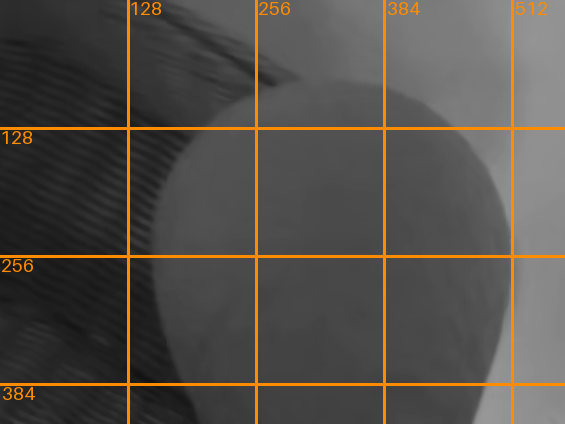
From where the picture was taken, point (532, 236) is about 33.8 centimeters away.
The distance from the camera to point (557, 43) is 34.2 centimeters.
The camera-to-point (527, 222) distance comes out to 33.8 centimeters.
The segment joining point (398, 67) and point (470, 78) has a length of 3.9 centimeters.
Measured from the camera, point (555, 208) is 33.9 centimeters away.
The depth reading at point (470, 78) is 34.1 centimeters.
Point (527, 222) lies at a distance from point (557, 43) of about 9.6 centimeters.
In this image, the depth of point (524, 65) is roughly 34.1 centimeters.
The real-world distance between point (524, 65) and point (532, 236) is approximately 9.1 centimeters.
